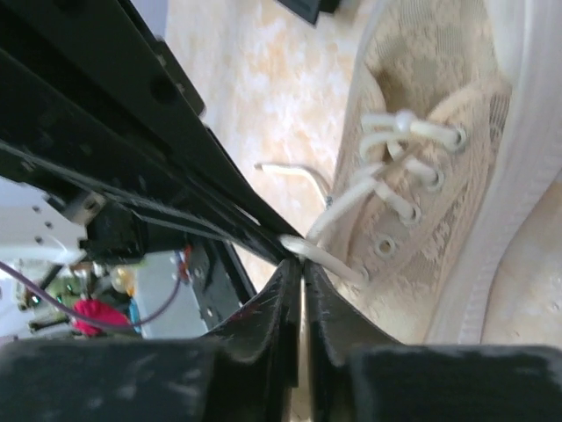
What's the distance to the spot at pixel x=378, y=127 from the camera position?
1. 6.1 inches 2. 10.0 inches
1
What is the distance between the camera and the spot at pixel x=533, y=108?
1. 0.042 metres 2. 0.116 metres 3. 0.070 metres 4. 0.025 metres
2
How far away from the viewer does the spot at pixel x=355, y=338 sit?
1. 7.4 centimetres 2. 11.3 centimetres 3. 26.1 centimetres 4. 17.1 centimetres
1
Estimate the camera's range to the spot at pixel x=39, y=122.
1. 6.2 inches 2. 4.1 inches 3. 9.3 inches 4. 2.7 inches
2
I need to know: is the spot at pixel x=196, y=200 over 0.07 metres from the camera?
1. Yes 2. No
1
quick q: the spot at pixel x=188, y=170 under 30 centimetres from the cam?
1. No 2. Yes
2
